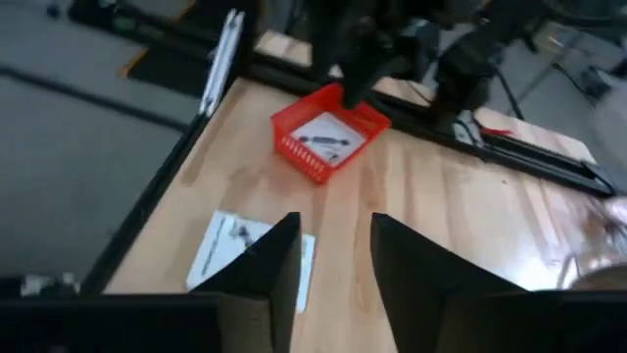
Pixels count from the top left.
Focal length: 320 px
Q1. Which way, closer to the camera or farther from it, must the red bin seen at (329,131) be carried to arrive at the card seen at (221,249)?
A1. closer

Q2. Which way must the card seen at (221,249) move to reach the red bin seen at (329,131), left or right?
A2. right

Q3. Compared with the red bin seen at (329,131), is the card seen at (221,249) down or up in the picture?
A3. down

